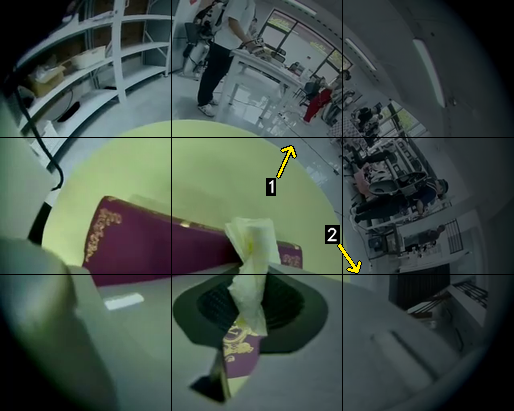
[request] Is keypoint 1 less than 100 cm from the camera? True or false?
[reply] False
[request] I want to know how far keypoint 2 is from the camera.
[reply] 143 cm
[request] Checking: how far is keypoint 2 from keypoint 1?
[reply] 220 cm
